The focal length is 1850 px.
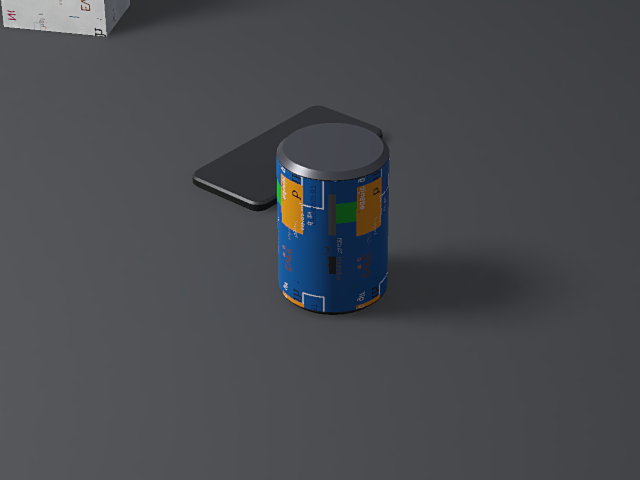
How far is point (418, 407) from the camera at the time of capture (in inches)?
45.26

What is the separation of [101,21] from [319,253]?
1.555 ft

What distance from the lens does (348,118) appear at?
145.7cm

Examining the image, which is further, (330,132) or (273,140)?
(273,140)

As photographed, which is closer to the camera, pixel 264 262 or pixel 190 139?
pixel 264 262

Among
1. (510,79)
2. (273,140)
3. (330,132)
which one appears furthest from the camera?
(510,79)

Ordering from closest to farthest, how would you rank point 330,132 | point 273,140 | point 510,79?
point 330,132 < point 273,140 < point 510,79

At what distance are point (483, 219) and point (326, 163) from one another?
0.636ft

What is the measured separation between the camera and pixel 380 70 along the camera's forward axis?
5.074ft

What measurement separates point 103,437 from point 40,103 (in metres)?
0.45

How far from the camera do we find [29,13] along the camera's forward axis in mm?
1608

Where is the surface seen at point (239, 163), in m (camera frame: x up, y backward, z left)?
(0.058, -1.396, 0.061)

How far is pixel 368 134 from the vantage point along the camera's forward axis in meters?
1.22

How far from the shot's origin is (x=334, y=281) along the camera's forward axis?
1.22m

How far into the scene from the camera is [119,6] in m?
1.63

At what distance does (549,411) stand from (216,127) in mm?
434

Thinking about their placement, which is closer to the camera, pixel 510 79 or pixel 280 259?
pixel 280 259

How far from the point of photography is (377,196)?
1.20 meters

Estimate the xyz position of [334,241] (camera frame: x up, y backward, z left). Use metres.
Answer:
(-0.001, -1.202, -0.009)

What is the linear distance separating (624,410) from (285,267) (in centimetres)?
24.5

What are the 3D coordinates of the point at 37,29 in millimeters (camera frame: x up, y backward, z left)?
(184, -1614, 246)

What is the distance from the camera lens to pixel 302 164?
1187mm

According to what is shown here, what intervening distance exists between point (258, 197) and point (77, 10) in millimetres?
337
